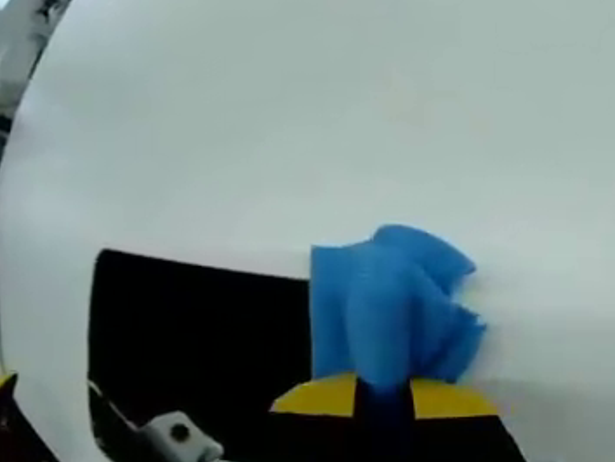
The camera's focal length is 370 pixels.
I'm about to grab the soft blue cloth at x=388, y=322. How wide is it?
~4.9 cm
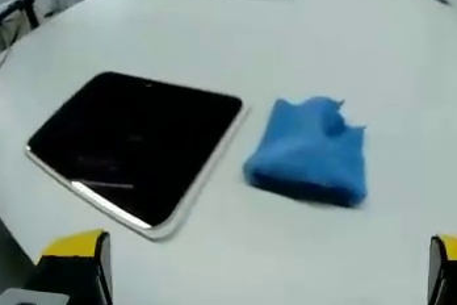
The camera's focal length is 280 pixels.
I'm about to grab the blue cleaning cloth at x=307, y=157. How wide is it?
~8.4 cm
